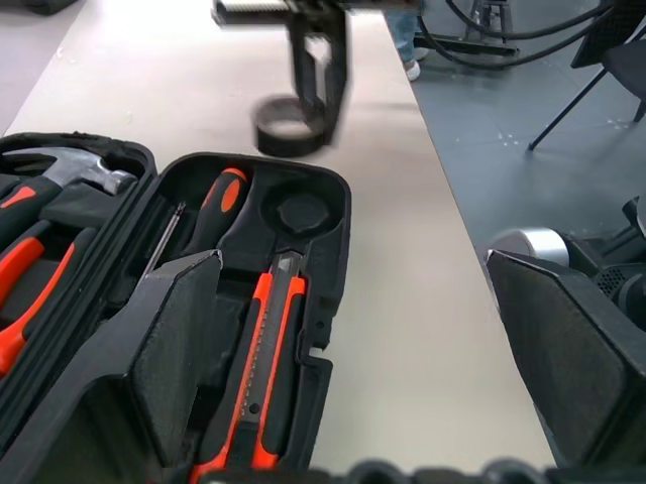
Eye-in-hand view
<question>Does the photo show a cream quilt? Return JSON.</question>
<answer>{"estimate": false}</answer>
